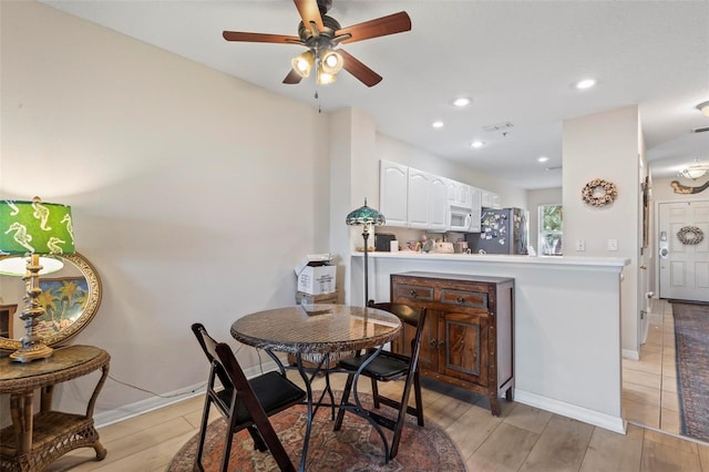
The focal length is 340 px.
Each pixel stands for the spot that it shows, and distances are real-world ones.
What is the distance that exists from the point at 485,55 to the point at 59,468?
3688mm

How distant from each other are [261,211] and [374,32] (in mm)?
1841

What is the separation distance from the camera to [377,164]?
403 centimetres

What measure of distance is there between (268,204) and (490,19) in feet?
7.24

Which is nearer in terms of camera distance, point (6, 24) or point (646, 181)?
point (6, 24)

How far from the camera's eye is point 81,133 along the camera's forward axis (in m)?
2.15

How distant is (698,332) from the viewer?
14.7ft

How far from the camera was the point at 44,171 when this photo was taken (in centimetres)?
203

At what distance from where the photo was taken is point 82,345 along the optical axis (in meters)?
2.05

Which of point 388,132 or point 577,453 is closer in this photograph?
point 577,453

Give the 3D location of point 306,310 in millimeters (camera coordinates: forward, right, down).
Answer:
(2199, -313, 486)

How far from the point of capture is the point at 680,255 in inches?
266

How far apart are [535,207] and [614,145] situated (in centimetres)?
553

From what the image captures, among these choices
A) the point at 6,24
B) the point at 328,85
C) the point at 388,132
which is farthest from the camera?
the point at 388,132

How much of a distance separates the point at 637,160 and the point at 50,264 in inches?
195

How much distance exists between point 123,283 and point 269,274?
115 cm

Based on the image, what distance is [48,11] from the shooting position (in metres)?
2.02

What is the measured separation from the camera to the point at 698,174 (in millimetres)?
4828

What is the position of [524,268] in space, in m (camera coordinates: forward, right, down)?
(2.54, 1.28, 0.25)

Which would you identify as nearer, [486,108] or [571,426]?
[571,426]

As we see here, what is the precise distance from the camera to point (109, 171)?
2.25 metres

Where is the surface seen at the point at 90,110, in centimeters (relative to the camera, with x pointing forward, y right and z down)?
(218, -170, -81)

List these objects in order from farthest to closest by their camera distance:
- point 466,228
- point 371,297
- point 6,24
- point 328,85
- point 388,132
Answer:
point 466,228 > point 388,132 > point 371,297 > point 328,85 > point 6,24
